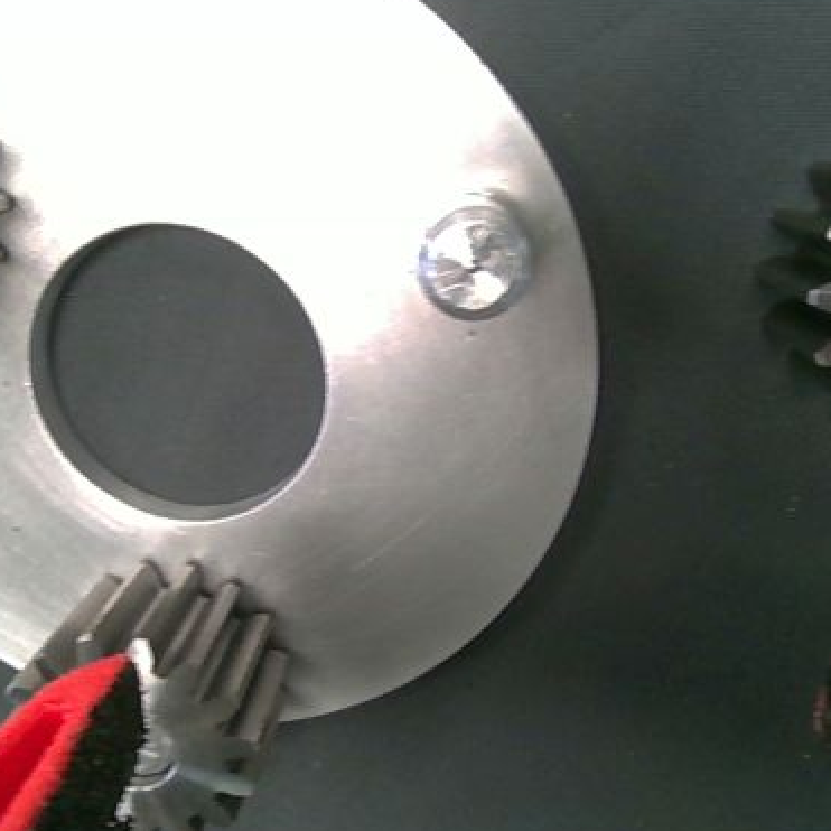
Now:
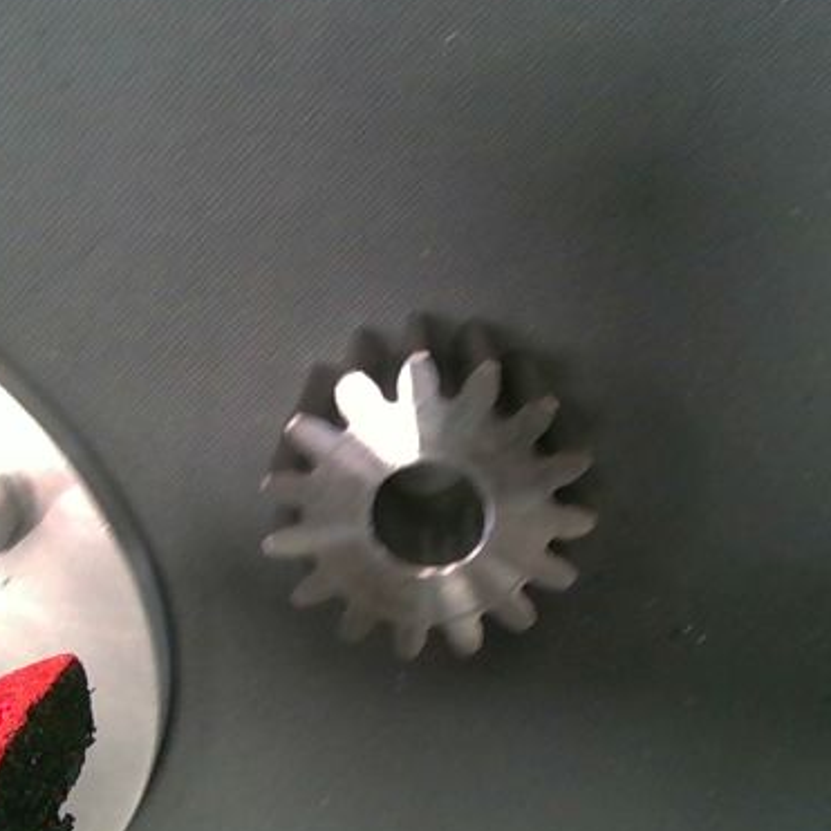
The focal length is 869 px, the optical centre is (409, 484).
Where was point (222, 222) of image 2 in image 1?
[771, 3]
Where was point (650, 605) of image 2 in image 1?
out of view
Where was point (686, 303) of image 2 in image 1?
out of view
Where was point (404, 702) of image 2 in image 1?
[791, 532]
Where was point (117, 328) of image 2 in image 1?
[637, 97]
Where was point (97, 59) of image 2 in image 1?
out of view
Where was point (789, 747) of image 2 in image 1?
out of view
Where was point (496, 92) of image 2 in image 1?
out of view
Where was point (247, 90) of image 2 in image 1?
out of view
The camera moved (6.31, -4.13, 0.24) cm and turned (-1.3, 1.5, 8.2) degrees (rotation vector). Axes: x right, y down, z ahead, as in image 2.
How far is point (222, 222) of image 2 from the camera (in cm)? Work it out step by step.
Same point in image 1: (771, 3)
Lens distortion: too large to triangulate
Depth ≈ 11.8 cm
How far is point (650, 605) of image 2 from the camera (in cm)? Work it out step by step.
Same point in image 1: out of view, so can't triangulate
Depth ≈ 14.0 cm
